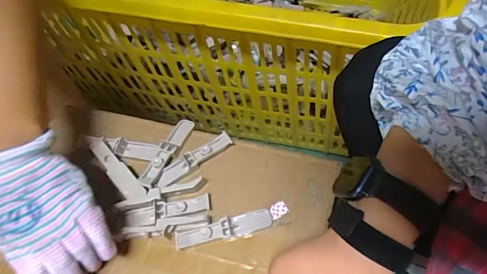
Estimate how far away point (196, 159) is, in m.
0.426
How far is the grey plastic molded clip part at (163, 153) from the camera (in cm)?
43.9
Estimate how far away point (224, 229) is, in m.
0.383
